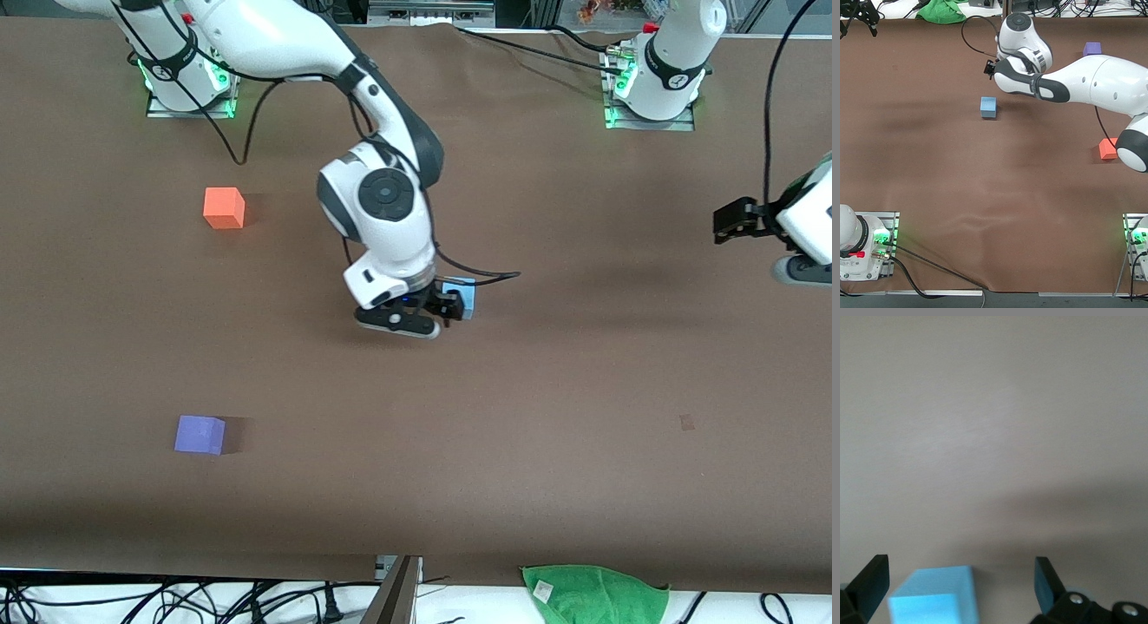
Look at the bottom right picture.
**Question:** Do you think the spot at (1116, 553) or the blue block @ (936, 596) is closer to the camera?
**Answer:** blue block @ (936, 596)

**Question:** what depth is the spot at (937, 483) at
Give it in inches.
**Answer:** 10.3

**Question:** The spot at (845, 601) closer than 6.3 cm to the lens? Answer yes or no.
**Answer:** No

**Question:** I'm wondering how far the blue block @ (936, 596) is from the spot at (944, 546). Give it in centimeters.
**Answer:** 6.5

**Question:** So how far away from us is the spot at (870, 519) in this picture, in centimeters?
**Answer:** 27.0

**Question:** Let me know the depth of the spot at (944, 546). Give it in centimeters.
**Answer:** 26.3

